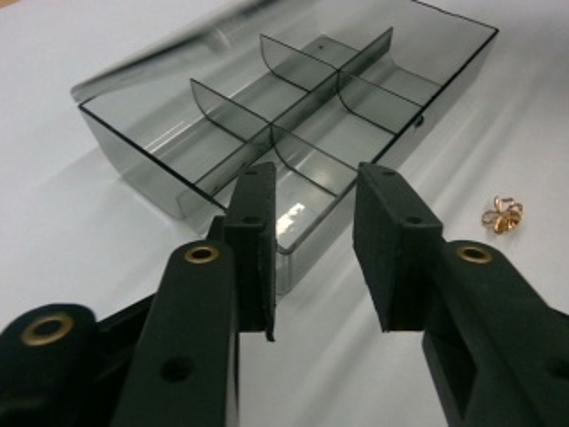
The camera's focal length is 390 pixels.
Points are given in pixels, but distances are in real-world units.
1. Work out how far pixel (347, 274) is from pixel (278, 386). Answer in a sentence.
That's roughly 56 mm.
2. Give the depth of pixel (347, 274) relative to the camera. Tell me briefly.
Around 172 mm.
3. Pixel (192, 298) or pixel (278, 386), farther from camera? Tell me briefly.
Pixel (278, 386), by depth.
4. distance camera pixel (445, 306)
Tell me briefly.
Around 74 mm.
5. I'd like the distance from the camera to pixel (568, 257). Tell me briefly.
Maybe 175 mm.
